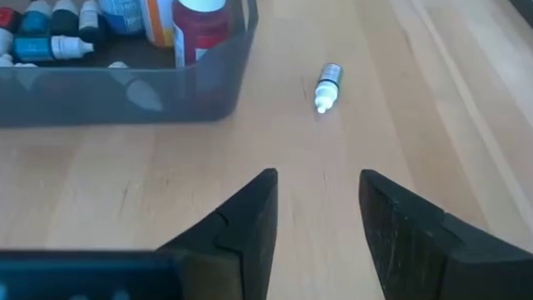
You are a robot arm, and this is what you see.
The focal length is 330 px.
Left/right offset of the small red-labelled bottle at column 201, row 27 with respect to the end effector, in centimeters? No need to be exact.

Best guess: 6 cm to the left.

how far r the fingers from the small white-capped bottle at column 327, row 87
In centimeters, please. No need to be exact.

The gap is 16 cm.

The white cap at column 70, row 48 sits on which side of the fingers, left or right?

For the white cap at column 70, row 48, it's left.

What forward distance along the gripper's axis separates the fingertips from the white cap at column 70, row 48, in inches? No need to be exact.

6 in along the approach axis.

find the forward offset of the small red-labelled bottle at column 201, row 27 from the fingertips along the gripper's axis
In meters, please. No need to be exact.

0.10 m along the approach axis.

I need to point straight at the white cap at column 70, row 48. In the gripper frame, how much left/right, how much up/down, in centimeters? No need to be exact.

Go 17 cm to the left and 3 cm up.

